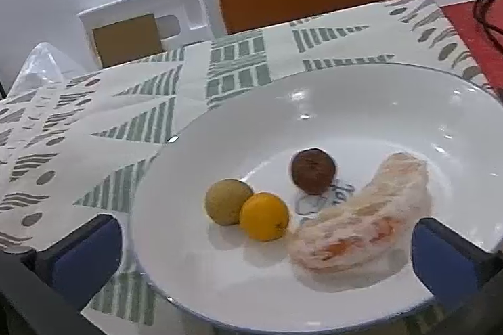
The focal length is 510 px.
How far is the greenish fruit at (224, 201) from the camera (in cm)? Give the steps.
Physical span ≈ 2.7 cm
Endpoints: (215, 223), (235, 179)
Apparent span = √((235 − 215)² + (223 − 179)²) = 48 px
Distance = focal length × physical span / apparent span = 510 × 2.7 / 48 = 28.7 cm
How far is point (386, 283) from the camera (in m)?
0.211
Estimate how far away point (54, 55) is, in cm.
169.9
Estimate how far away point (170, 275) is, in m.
0.220
